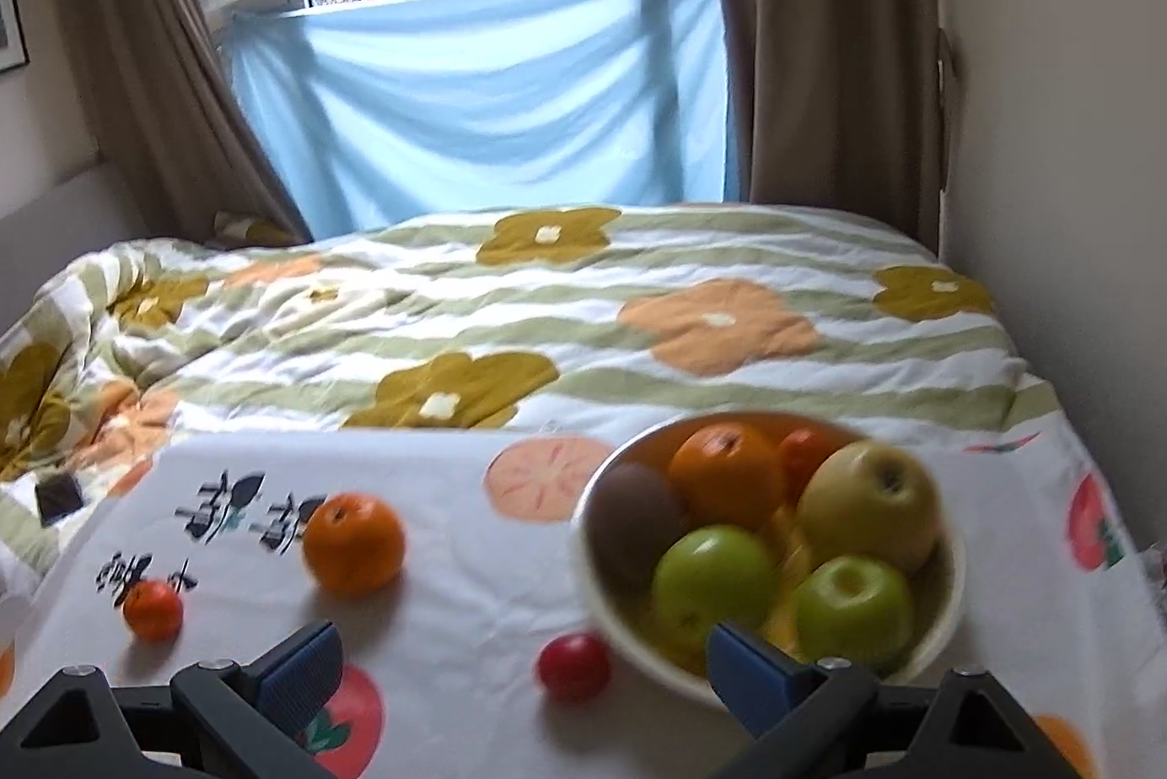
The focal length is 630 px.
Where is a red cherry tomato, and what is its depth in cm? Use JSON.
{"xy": [575, 662], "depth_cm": 26.3}
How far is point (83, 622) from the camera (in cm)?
34.6
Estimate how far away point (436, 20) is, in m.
1.257
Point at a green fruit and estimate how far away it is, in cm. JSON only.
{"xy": [856, 609], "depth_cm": 22.4}
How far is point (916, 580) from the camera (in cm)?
26.6
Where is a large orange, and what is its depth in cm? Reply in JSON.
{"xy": [354, 533], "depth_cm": 32.0}
